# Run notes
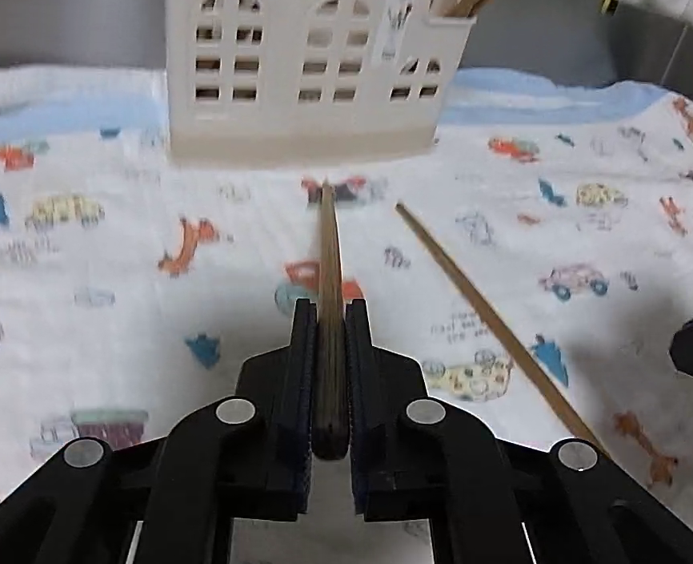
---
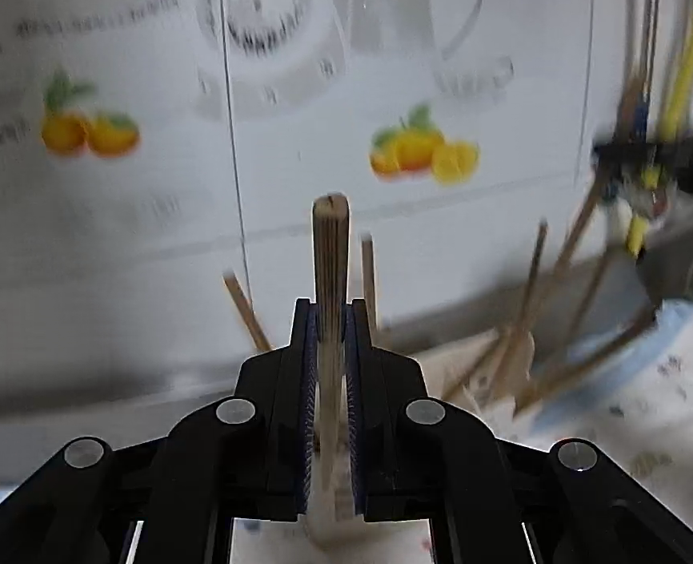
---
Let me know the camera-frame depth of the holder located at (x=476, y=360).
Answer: 38.3 cm.
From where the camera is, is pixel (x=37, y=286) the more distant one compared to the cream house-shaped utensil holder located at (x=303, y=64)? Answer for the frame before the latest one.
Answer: No.
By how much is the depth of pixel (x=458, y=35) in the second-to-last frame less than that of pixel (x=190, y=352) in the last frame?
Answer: 10.6 cm.
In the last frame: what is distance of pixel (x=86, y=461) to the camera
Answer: 6.8 cm.
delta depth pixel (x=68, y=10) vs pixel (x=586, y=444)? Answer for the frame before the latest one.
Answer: 20.0 cm.
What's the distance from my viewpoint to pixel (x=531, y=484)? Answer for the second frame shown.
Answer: 7.4 cm.
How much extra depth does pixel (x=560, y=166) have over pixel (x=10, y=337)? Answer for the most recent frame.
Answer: 11.8 cm.
